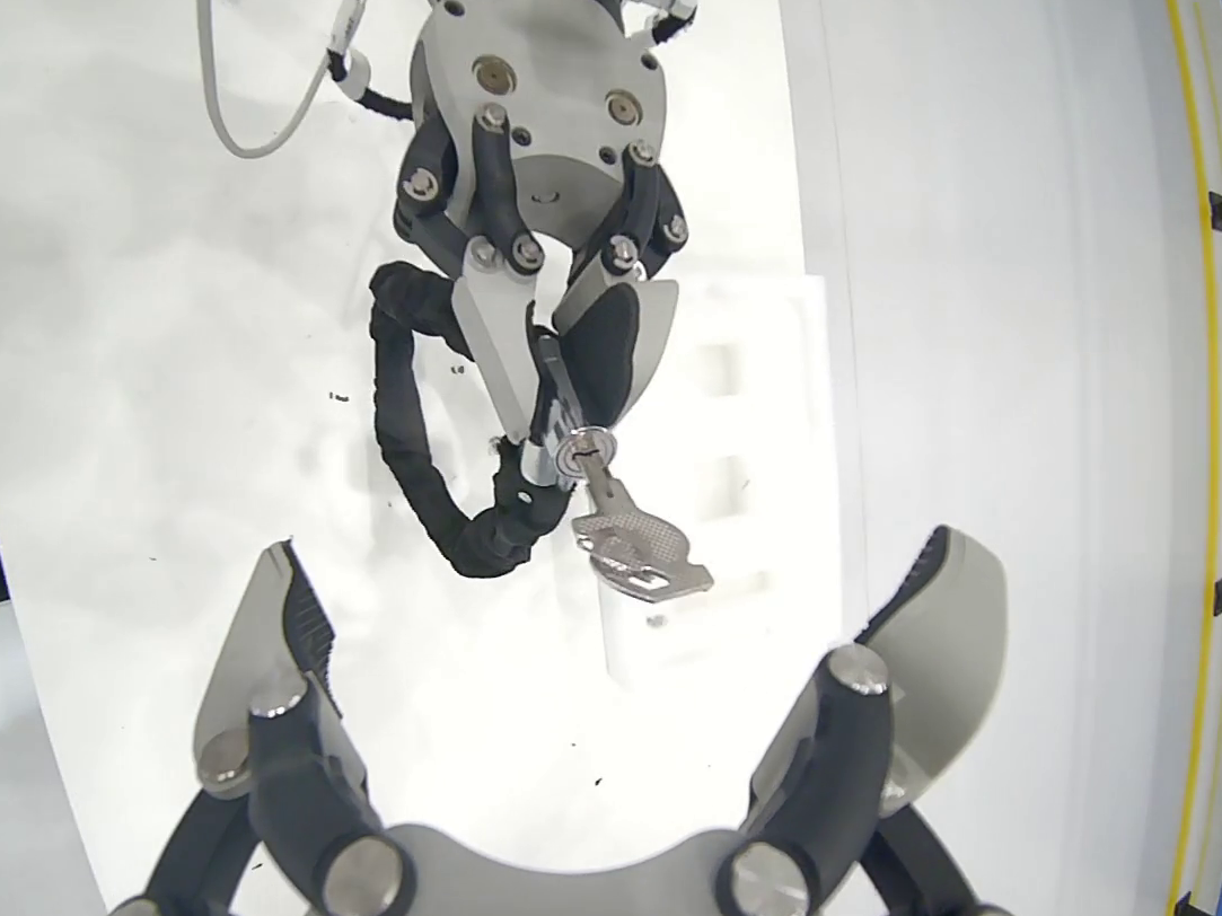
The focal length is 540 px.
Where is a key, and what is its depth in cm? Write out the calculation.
Location: (635, 553)
Opposite edges: (591, 563), (644, 511)
Size in the image = √((644 − 591)² + (563 − 511)²) = 74 px
Actual size ≈ 1.9 cm
Distance from the camera = focal length × actual size / size in the image = 540 × 1.9 / 74 = 13.9 cm
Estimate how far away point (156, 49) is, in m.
0.298
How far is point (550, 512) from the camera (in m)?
0.182
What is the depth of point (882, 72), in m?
1.240
